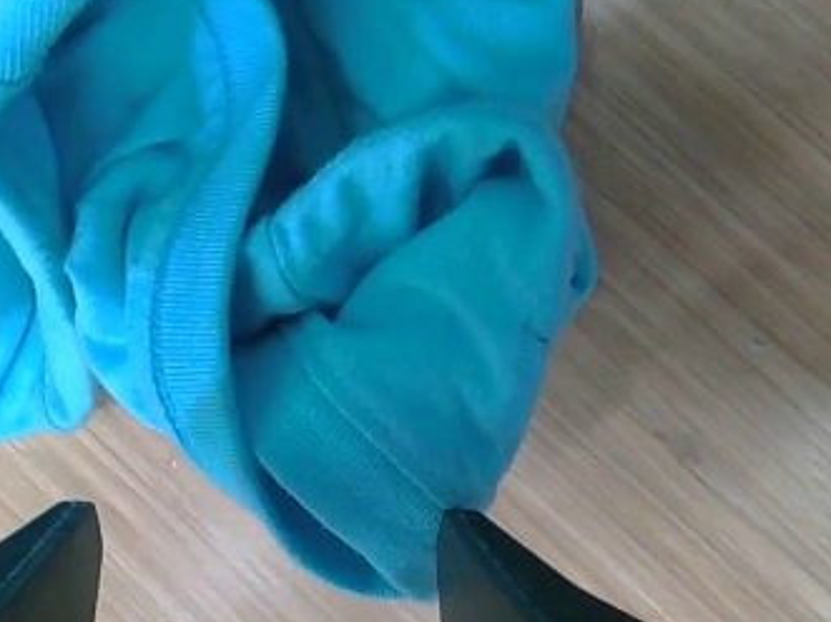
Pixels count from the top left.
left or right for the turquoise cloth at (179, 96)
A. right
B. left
B
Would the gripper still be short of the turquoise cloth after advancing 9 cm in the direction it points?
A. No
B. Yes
A
